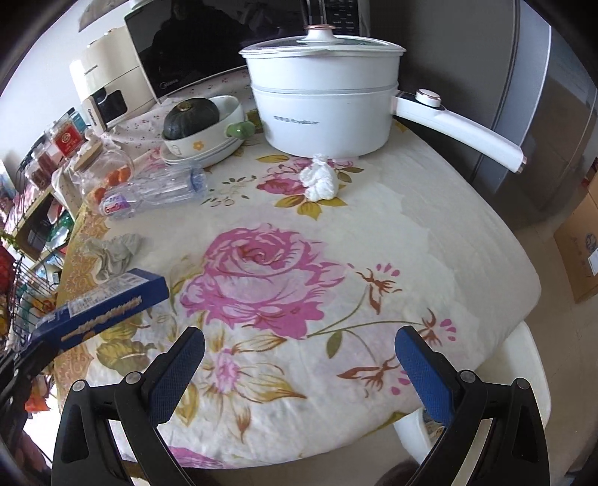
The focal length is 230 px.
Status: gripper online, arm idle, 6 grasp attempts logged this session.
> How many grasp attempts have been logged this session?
6 grasp attempts
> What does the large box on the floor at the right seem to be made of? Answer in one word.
Cardboard
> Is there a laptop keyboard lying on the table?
No
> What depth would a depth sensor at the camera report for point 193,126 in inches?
Looks like 11.3 inches.
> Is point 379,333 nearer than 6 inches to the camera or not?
No
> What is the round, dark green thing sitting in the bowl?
A squash or small melon
